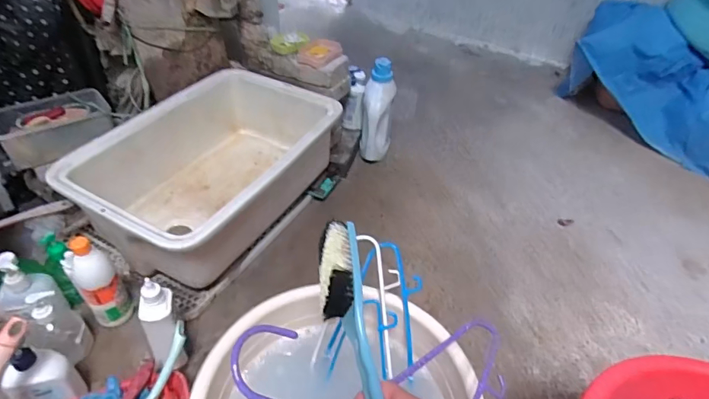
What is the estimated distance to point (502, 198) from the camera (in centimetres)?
124.6

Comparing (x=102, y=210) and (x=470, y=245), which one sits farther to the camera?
(x=470, y=245)

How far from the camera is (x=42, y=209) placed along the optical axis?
35.55 inches

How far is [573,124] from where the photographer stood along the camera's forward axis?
1546mm

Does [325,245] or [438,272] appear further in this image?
[438,272]

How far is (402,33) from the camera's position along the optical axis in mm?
2099

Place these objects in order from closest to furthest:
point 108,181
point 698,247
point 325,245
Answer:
point 325,245 → point 108,181 → point 698,247

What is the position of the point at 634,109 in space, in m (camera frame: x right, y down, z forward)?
(1.001, -0.323, 1.554)

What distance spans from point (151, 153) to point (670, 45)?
169.7 centimetres

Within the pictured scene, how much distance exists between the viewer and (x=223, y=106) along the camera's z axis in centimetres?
119.8

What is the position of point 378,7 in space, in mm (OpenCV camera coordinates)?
(119, -952, 2161)

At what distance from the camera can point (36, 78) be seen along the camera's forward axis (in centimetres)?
101.7

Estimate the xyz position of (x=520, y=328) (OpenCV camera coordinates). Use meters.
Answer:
(0.355, 0.275, 0.927)

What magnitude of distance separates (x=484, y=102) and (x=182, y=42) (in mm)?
1036

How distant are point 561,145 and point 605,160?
0.456 feet

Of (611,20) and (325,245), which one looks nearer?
(325,245)

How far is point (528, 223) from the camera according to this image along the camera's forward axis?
1.171 metres

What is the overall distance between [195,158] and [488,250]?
0.807 metres

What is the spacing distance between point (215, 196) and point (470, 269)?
657 millimetres

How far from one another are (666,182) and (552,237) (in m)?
0.495

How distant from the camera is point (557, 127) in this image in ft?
4.996

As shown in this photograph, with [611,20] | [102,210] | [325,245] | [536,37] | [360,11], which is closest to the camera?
[325,245]

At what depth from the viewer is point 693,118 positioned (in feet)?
4.629
